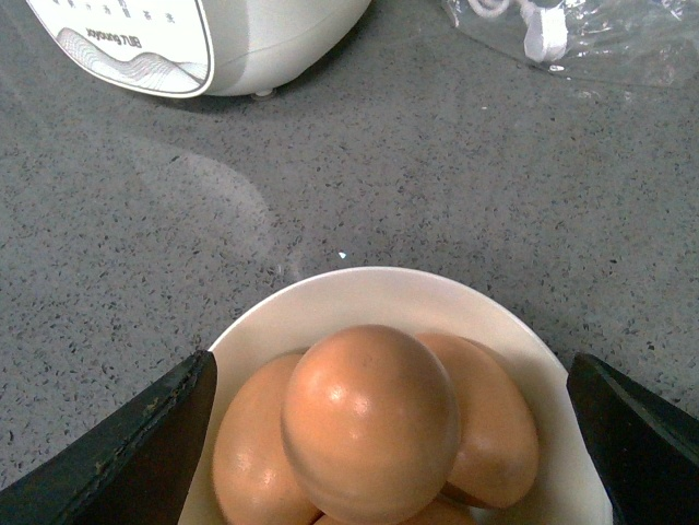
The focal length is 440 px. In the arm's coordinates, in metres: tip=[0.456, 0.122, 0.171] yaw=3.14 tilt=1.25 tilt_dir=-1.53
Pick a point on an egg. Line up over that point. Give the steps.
Egg: pixel (369, 409)
Spot straight below the gripper: (384, 365)
Gap right in the picture ≈ -0.003 m
Gap up in the picture ≈ -0.013 m
Picture right, in the arm's axes = (cos(yaw), sin(yaw)) = (cos(3.14), sin(3.14)) = (-1.000, 0.002)
Picture up, in the arm's axes = (-sin(yaw), cos(yaw)) = (-0.002, -1.000)
Move = gap right × picture right + gap up × picture up = -0.003 × (-1.000, 0.002) + (-0.013) × (-0.002, -1.000) = (0.003, 0.013) m
New position = tip + move = (0.456, 0.122) + (0.003, 0.013) = (0.459, 0.135) m
Distance to move = √(0.003² + 0.013²) = 0.013 m
Lined up already (within 0.02 m)? 0.013 < 0.02, so yes
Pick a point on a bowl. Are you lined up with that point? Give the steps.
Bowl: pixel (413, 301)
Spot straight below the gripper: (384, 365)
Gap right in the picture ≈ 0.010 m
Gap up in the picture ≈ 0.040 m
Picture right, in the arm's axes = (cos(yaw), sin(yaw)) = (cos(3.14), sin(3.14)) = (-1.000, 0.002)
Picture up, in the arm's axes = (-sin(yaw), cos(yaw)) = (-0.002, -1.000)
Move = gap right × picture right + gap up × picture up = 0.010 × (-1.000, 0.002) + 0.040 × (-0.002, -1.000) = (-0.010, -0.040) m
New position = tip + move = (0.456, 0.122) + (-0.010, -0.040) = (0.446, 0.082) m
Distance to move = √((-0.010)² + (-0.040)²) = 0.041 m
Lined up (within 0.02 m)? 0.041 ≥ 0.02, so no
